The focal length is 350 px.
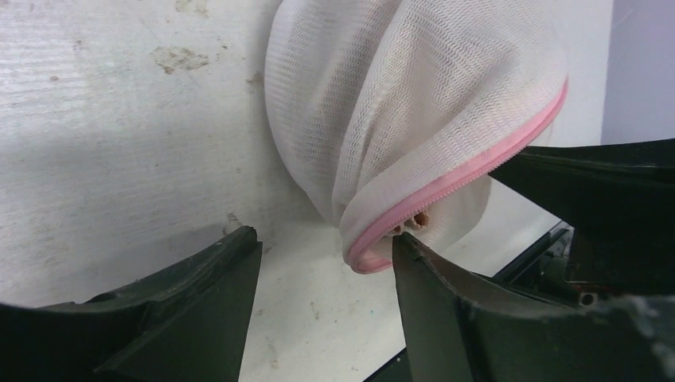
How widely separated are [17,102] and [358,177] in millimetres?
119

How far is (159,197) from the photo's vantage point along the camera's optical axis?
14.8cm

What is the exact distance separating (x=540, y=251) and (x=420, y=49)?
0.42m

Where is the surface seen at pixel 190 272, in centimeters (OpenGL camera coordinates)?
(-3.9, -2.1, -9.2)

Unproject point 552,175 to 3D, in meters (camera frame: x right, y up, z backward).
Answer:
(0.107, 0.010, -0.168)

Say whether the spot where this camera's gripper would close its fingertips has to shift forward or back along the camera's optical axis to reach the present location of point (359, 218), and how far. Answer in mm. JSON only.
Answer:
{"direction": "back", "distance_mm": 39}

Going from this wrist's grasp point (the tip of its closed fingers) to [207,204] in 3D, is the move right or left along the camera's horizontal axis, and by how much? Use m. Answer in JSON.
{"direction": "left", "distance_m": 0.055}

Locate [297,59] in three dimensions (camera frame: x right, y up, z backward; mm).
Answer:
(-16, 55, -140)

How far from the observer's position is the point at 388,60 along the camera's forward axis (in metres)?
0.11

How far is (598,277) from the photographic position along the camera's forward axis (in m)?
0.17

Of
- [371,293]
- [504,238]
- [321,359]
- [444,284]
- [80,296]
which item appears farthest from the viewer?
[504,238]

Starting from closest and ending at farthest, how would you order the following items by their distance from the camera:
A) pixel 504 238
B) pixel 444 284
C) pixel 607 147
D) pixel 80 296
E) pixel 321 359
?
pixel 444 284
pixel 80 296
pixel 607 147
pixel 321 359
pixel 504 238

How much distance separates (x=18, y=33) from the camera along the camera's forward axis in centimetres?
11.3

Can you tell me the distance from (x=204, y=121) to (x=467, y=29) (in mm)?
114

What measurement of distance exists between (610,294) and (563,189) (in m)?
0.06

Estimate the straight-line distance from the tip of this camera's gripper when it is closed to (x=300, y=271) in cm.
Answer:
6.1

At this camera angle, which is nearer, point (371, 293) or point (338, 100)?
point (338, 100)

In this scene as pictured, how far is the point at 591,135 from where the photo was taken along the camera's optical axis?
1.718ft

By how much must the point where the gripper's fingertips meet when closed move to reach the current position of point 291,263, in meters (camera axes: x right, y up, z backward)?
(-0.020, -0.022, -0.048)

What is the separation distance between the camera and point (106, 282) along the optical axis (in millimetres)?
139

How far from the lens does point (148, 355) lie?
0.207 feet

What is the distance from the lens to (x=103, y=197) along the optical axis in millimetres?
134

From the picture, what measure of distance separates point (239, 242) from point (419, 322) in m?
0.07

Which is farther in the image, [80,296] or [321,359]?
[321,359]

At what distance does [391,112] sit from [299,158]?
0.161 ft

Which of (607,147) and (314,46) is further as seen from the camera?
(607,147)

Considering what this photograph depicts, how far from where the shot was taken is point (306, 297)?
0.21 metres
